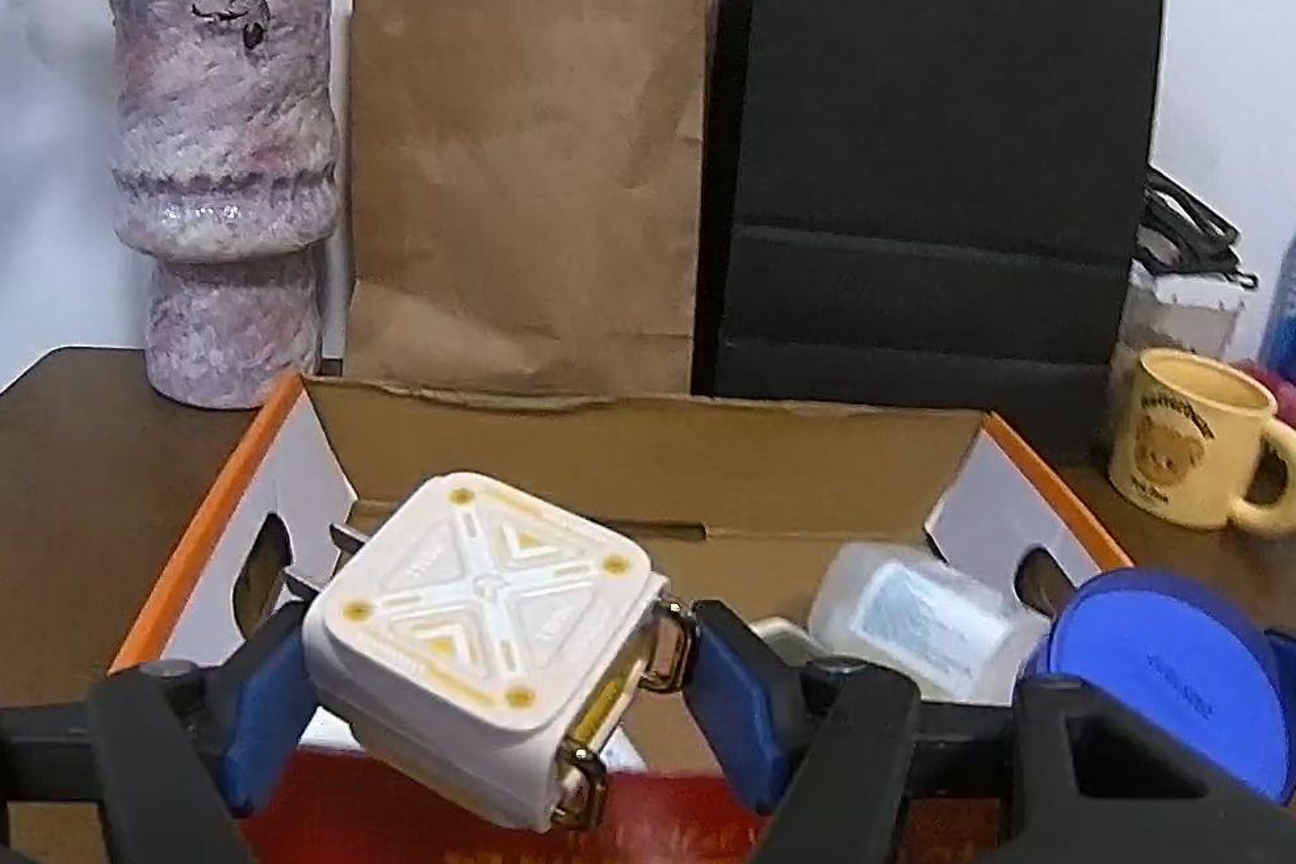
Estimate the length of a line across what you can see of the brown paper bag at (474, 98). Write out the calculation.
Actual span ≈ 20.9 cm
Edges: (349, 94), (702, 108)
Apparent span = √((702 - 349)² + (108 - 94)²) = 353 px
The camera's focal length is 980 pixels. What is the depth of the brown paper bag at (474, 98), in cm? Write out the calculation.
Depth = focal length × actual span / apparent span = 980 × 20.9 / 353 = 58.0 cm
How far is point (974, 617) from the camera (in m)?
0.302
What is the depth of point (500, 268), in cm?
56.7
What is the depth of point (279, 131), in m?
0.505
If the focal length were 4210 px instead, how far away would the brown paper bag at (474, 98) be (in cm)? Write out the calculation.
Depth = focal length × actual span / apparent span = 4210 × 20.9 / 353 = 249.3 cm
